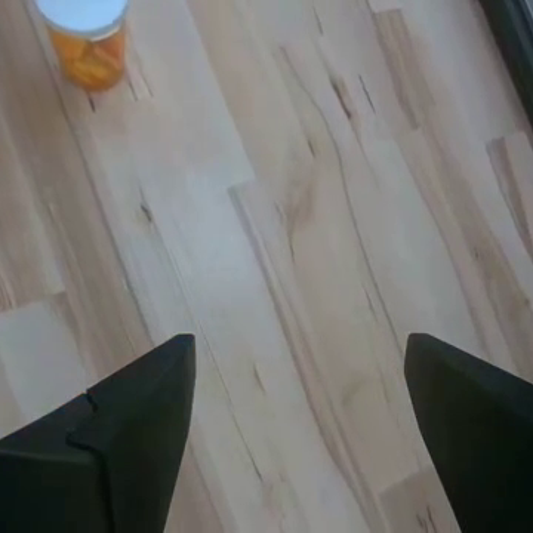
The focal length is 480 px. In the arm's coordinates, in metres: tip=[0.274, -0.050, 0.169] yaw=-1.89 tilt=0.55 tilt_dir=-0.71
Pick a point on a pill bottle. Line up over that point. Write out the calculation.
Pill bottle: pixel (85, 21)
Going straight down, the gripper lands at: (202, 343)
Error right in the image ≈ -0.069 m
Error up in the image ≈ 0.153 m
Image right, in the arm's axes = (cos(yaw), sin(yaw)) = (cos(-1.89), sin(-1.89)) = (-0.314, -0.949)
Image up, in the arm's axes = (-sin(yaw), cos(yaw)) = (0.949, -0.314)
Move = error right * image right + error up * image up = -0.069 * (-0.314, -0.949) + 0.153 * (0.949, -0.314) = (0.167, 0.017) m
New position = tip + move = (0.274, -0.050) + (0.167, 0.017) = (0.441, -0.033) m
Distance to move = sqrt(0.167^2 + 0.017^2) = 0.168 m
Lined up before moving (within 0.02 m)? 0.168 >= 0.02, so no
